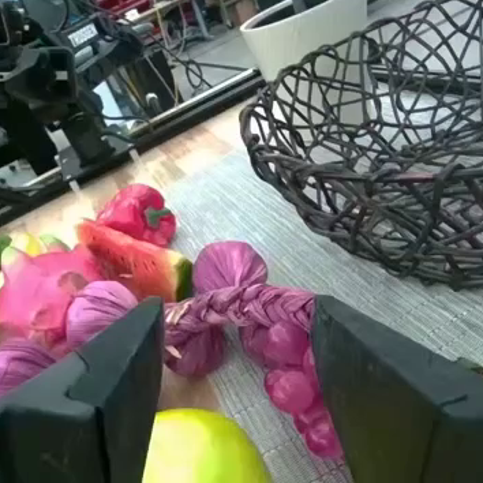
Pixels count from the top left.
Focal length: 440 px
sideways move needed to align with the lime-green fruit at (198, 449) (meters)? 0.009 to the left
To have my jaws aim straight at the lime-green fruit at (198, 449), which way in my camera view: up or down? down
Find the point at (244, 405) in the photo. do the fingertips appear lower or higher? higher
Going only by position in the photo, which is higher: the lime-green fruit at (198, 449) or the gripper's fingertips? the gripper's fingertips
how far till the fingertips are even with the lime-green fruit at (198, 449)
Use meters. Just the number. 0.032
